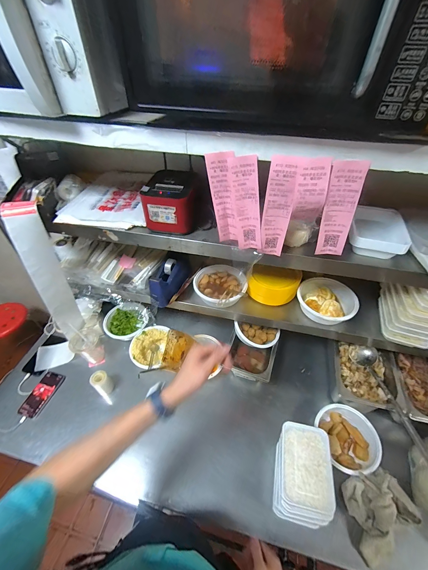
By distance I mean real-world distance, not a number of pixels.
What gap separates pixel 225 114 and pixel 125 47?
0.562 ft

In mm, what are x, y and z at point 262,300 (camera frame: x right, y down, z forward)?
(161, 52, 806)

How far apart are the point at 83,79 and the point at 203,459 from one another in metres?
0.909

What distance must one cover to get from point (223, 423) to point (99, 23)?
96.4cm

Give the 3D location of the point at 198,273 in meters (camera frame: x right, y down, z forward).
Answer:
(-0.050, -0.038, 0.818)

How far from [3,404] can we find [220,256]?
33.57 inches

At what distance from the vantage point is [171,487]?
65.7 centimetres

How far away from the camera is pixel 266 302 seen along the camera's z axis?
0.803 meters

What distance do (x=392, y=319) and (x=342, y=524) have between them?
1.740ft

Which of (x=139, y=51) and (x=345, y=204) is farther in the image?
(x=345, y=204)

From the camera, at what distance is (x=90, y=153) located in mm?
822

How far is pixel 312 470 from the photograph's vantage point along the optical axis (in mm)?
573

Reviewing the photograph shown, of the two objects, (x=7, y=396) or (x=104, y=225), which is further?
(x=7, y=396)

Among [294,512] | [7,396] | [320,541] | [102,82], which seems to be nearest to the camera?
[102,82]

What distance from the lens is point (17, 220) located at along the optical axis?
628mm

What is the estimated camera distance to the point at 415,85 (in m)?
0.309

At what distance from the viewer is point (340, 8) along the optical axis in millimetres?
353

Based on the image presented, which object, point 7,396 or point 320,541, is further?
point 7,396

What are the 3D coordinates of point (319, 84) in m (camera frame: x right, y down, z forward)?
(0.174, -0.331, 0.405)

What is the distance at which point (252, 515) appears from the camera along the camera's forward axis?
24.19 inches

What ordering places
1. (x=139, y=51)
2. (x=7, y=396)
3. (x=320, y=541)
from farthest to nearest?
(x=7, y=396), (x=320, y=541), (x=139, y=51)

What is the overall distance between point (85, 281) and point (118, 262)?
129 mm

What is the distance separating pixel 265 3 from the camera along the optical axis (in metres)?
0.375
